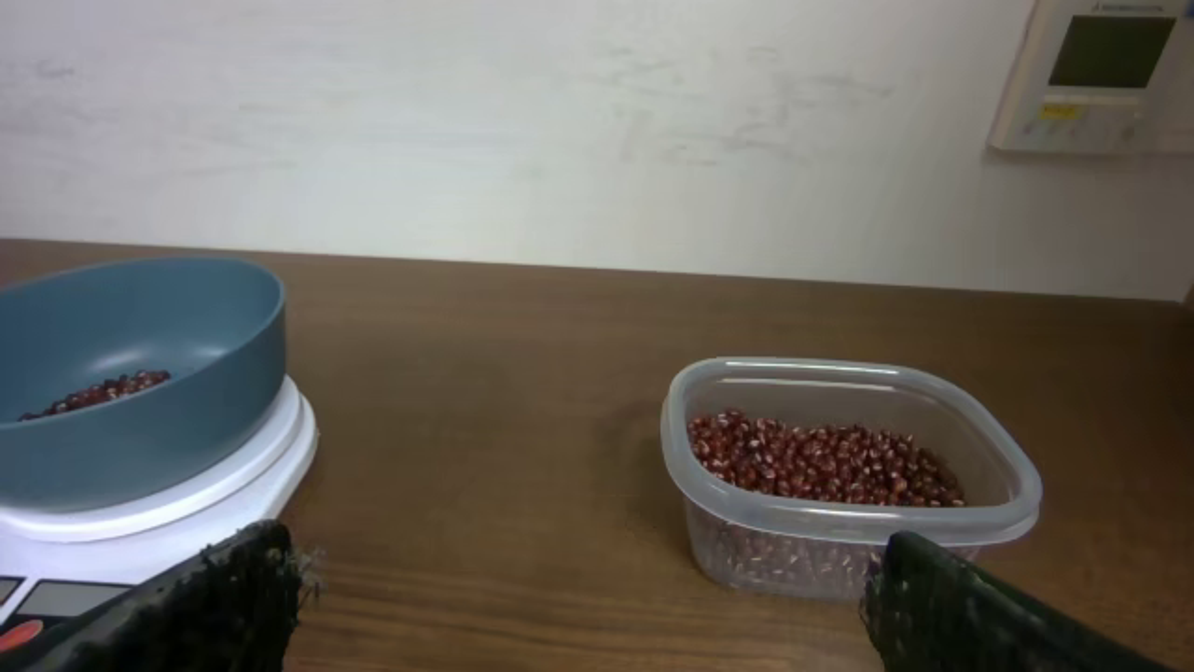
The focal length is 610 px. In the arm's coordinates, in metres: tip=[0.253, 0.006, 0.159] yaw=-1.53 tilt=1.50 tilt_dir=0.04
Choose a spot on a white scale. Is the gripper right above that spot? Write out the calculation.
White scale: at (81, 553)
Going straight down, the gripper lands: below the picture
Gap right in the picture ~ -0.228 m
Gap up in the picture ~ 0.121 m
Picture right, in the arm's axes = (cos(yaw), sin(yaw)) = (cos(-1.53), sin(-1.53)) = (0.041, -0.999)
Picture up, in the arm's axes = (-sin(yaw), cos(yaw)) = (0.999, 0.041)
Move = gap right * picture right + gap up * picture up = -0.228 * (0.041, -0.999) + 0.121 * (0.999, 0.041) = (0.112, 0.233) m
Goal = tip + move = (0.253, 0.006) + (0.112, 0.233) = (0.365, 0.239) m
Length of the move = sqrt(0.112**2 + 0.233**2) = 0.259 m
Lined up (within 0.02 m)? 0.259 >= 0.02, so no
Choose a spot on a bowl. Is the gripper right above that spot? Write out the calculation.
Bowl: at (183, 316)
Going straight down, the gripper lands: below the picture
Gap right in the picture ~ -0.251 m
Gap up in the picture ~ 0.259 m
Picture right, in the arm's axes = (cos(yaw), sin(yaw)) = (cos(-1.53), sin(-1.53)) = (0.041, -0.999)
Picture up, in the arm's axes = (-sin(yaw), cos(yaw)) = (0.999, 0.041)
Move = gap right * picture right + gap up * picture up = -0.251 * (0.041, -0.999) + 0.259 * (0.999, 0.041) = (0.248, 0.261) m
Goal = tip + move = (0.253, 0.006) + (0.248, 0.261) = (0.501, 0.267) m
Length of the move = sqrt(0.248**2 + 0.261**2) = 0.360 m
Lined up (within 0.02 m)? 0.360 >= 0.02, so no
